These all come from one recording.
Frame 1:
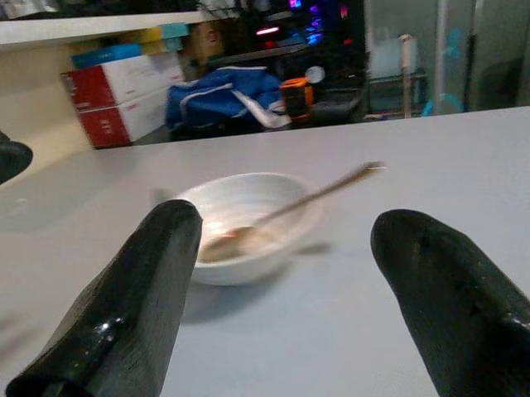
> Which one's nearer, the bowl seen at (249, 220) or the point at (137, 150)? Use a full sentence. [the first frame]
In the depth comparison of the bowl seen at (249, 220) and the point at (137, 150), the closer one is the bowl seen at (249, 220).
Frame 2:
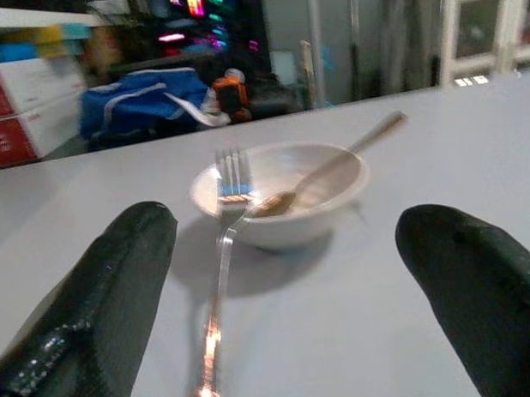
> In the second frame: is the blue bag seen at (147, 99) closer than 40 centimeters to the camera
nope
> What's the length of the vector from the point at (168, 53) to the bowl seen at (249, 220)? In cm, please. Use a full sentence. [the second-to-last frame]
distance from the point at (168, 53) to the bowl seen at (249, 220) is roughly 85.1 centimeters
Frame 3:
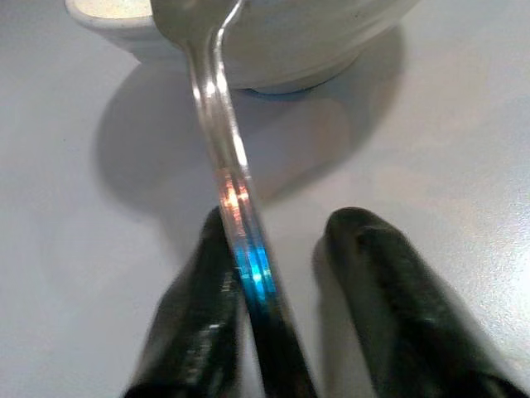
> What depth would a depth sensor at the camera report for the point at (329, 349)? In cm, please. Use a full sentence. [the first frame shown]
The scene depth at the point at (329, 349) is 22.9 centimeters.
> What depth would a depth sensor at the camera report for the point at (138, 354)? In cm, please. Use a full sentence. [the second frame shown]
Looking through the camera, the point at (138, 354) is about 7.4 centimeters away.
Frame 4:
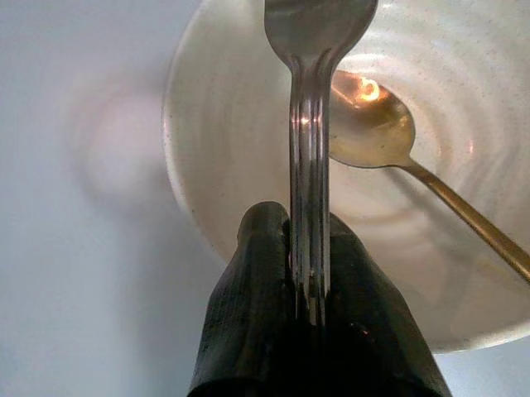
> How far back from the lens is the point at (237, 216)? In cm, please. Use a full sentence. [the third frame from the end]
The depth of the point at (237, 216) is 25.9 centimeters.
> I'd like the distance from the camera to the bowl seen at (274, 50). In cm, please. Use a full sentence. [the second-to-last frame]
The camera's distance to the bowl seen at (274, 50) comes out to 9.2 centimeters.
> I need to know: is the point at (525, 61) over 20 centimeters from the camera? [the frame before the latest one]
nope
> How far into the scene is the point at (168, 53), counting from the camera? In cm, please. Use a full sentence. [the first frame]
Seen from the camera, the point at (168, 53) lies at a depth of 101.7 centimeters.
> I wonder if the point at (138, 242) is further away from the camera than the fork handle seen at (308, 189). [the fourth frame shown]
yep
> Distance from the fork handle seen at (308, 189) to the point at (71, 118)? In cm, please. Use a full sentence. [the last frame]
The 3D distance between the point at (71, 118) and the fork handle seen at (308, 189) comes to 16.7 centimeters.
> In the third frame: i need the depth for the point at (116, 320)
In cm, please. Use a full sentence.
From the look of it, the point at (116, 320) is 11.2 centimeters from the camera.
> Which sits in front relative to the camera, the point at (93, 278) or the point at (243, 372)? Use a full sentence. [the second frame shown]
Of the point at (93, 278) and the point at (243, 372), the camera is closer to the point at (93, 278).
